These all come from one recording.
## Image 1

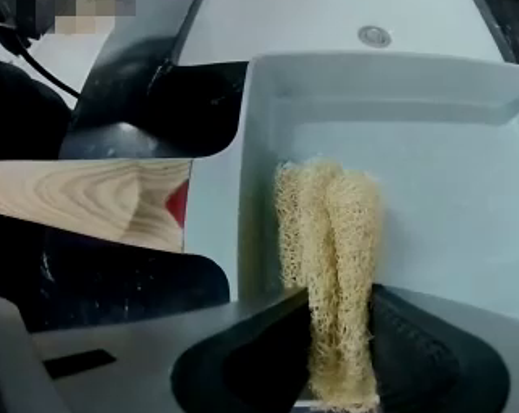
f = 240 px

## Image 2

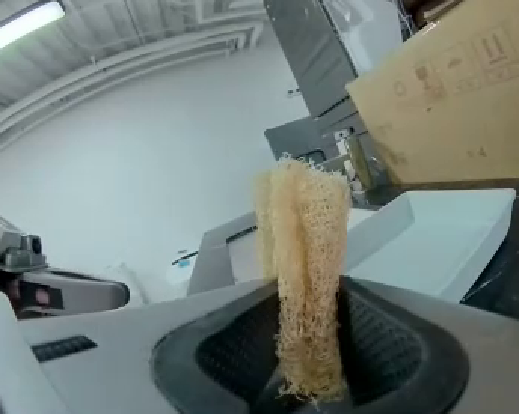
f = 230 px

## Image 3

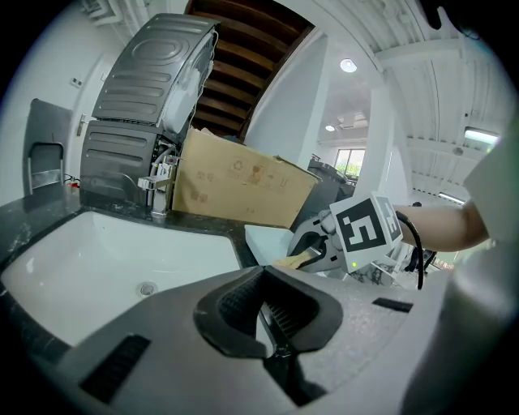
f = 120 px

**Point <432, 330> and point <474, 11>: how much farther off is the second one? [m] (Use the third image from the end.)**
0.085 m

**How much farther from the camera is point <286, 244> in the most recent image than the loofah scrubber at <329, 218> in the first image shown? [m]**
0.273 m

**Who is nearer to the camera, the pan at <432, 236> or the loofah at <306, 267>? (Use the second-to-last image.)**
the loofah

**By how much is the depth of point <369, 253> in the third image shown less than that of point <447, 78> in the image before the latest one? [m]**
0.121 m

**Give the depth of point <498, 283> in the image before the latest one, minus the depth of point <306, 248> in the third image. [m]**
-0.119 m

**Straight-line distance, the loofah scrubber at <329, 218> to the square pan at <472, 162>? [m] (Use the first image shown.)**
0.105 m

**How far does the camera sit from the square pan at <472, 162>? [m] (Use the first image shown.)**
0.110 m

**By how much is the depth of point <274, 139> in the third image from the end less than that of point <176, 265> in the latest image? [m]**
0.062 m

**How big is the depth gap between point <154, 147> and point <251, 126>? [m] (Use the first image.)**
0.050 m

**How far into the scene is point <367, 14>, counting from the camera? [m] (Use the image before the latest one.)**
0.676 m

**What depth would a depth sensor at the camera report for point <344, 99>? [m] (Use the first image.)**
0.131 m

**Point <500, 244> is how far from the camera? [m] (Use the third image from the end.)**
0.099 m

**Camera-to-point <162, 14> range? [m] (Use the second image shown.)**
1.859 m

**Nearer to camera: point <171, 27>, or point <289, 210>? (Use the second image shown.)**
point <289, 210>

